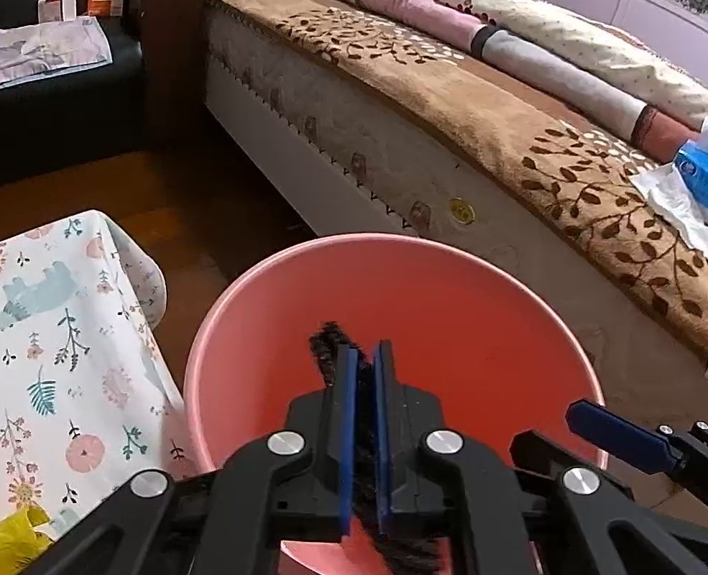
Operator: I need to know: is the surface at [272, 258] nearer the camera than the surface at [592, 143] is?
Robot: Yes.
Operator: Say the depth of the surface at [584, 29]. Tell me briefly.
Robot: Estimated at 24.6 inches.
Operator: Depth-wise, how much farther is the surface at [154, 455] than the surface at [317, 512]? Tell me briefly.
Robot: It's 4.7 inches farther away.
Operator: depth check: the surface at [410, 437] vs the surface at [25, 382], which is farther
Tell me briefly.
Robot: It would be the surface at [25, 382].
